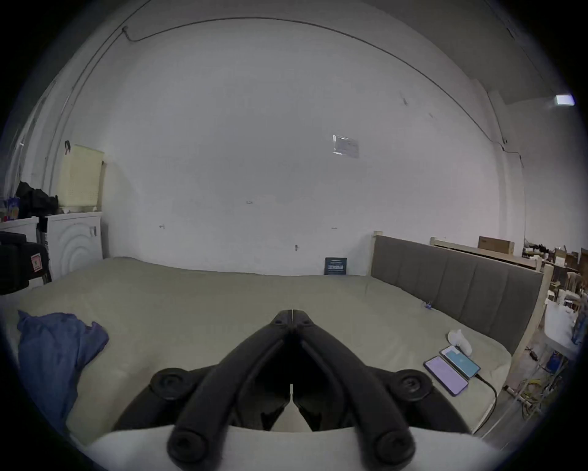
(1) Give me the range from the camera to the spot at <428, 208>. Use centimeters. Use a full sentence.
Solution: The estimated depth of the spot at <428, 208> from the camera is 140.0 cm.
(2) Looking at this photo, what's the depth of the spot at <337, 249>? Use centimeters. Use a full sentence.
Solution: The spot at <337, 249> sits 125.4 cm from the camera.
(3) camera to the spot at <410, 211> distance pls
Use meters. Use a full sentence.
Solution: Seen from the camera, the spot at <410, 211> lies at a depth of 1.358 m.
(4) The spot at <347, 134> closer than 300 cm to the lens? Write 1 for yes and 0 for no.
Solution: 1
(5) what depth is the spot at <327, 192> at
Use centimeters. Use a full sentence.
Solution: The distance between the lens and the spot at <327, 192> is 120.2 cm.
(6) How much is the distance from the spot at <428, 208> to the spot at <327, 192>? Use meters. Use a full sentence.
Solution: The direct distance between the spot at <428, 208> and the spot at <327, 192> works out to 1.136 m.
